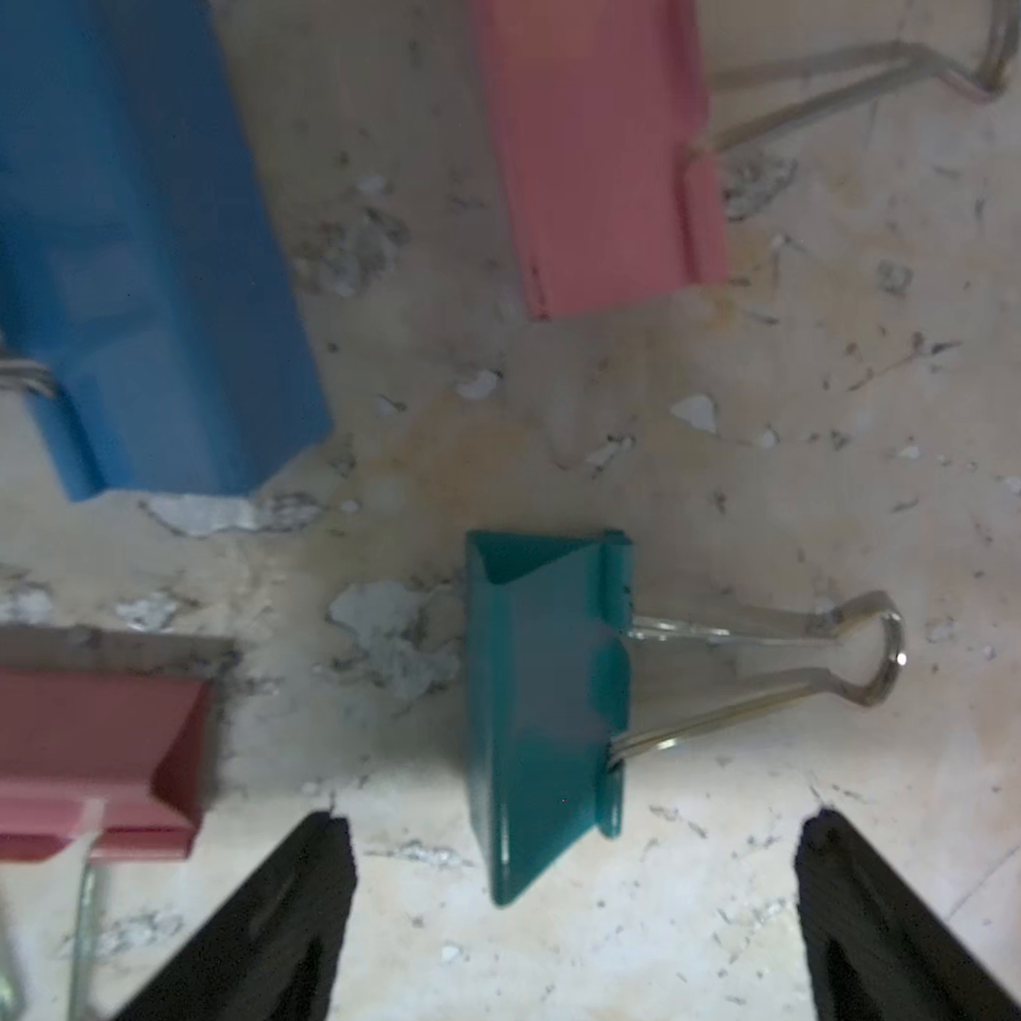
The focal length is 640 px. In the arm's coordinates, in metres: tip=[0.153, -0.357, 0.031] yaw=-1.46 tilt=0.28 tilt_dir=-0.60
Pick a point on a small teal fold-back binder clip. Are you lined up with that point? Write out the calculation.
Small teal fold-back binder clip: pixel (553, 621)
Where the gripper would land: (577, 800)
Gap right in the picture ≈ -0.004 m
Gap up in the picture ≈ 0.030 m
Picture right, in the arm's axes = (cos(yaw), sin(yaw)) = (cos(-1.46), sin(-1.46)) = (0.111, -0.994)
Picture up, in the arm's axes = (-sin(yaw), cos(yaw)) = (0.994, 0.111)
Move = gap right · picture right + gap up · picture up = -0.004 · (0.111, -0.994) + 0.030 · (0.994, 0.111) = (0.029, 0.007) m
Target = tip + move = (0.153, -0.357) + (0.029, 0.007) = (0.182, -0.350) m
Length of the move = √(0.029² + 0.007²) = 0.030 m
Lined up (within 0.02 m)? 0.030 ≥ 0.02, so no
